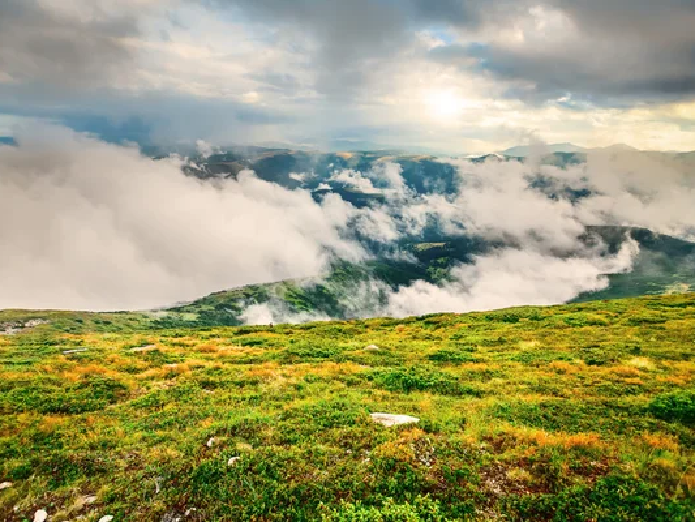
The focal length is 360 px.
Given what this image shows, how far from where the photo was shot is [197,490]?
33.1ft

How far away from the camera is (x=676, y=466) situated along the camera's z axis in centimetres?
958

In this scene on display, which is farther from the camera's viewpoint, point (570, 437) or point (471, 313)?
point (471, 313)

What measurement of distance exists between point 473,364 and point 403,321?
23.9 meters

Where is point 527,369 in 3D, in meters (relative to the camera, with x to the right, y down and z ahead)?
(10.71, 6.53, 21.17)

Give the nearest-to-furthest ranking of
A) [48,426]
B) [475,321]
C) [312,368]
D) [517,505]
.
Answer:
[517,505] → [48,426] → [312,368] → [475,321]

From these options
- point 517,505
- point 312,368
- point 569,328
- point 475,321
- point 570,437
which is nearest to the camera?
point 517,505

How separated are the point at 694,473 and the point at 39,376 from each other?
28565 mm

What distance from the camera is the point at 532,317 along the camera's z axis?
126 feet

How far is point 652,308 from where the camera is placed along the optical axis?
125ft

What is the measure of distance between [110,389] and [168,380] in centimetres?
297

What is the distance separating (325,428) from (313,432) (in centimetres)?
46

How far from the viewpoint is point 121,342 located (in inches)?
1364

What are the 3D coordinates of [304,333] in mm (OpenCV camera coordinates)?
(-4792, 8241, 40325)

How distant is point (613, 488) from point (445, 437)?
460 cm

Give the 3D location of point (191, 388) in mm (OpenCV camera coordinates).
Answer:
(-8473, 6958, 19580)

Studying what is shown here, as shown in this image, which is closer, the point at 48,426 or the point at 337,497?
the point at 337,497

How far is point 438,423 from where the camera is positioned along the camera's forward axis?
13288mm

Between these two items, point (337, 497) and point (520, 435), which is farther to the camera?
point (520, 435)

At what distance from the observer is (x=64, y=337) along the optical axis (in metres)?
42.5

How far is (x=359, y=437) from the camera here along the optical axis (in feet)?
40.6

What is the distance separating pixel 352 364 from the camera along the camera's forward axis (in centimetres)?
2366

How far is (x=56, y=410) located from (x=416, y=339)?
86.2 feet
